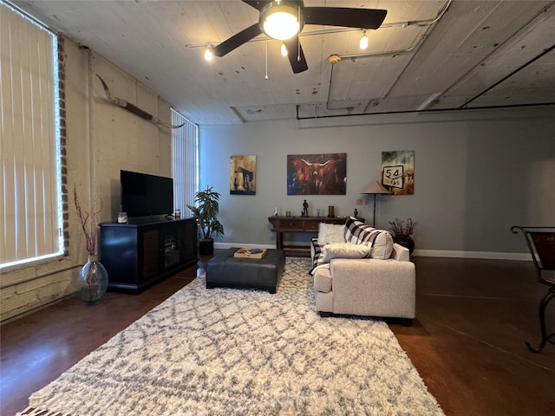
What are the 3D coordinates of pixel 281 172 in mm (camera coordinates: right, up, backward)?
(92, 825, -5305)

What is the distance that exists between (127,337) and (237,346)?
0.93 m

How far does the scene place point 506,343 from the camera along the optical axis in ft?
6.18

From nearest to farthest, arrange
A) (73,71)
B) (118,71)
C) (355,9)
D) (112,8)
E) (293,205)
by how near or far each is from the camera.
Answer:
1. (355,9)
2. (112,8)
3. (73,71)
4. (118,71)
5. (293,205)

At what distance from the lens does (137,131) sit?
3594 millimetres

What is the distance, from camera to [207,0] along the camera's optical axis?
2.03 m

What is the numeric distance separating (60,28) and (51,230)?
7.25ft

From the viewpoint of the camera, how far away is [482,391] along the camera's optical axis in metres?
1.40

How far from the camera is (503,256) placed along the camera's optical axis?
4.67 metres

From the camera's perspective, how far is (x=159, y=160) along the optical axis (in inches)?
164

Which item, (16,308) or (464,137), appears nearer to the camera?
(16,308)

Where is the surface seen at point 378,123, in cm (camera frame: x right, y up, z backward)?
(222, 186, -496)

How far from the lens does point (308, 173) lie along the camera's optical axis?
5199 millimetres

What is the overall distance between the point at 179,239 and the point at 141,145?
167 centimetres

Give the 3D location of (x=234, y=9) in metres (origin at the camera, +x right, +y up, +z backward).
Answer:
(-0.40, 1.87, -2.13)

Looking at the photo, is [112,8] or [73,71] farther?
[73,71]

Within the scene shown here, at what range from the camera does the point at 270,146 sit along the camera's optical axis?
531 centimetres

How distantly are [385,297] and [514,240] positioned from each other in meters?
4.62

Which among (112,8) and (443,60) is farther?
(443,60)

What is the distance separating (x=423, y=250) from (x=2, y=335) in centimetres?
625

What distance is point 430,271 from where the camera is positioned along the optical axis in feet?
12.5

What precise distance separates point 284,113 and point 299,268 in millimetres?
3265

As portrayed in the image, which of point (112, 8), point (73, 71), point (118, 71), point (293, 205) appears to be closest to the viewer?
point (112, 8)
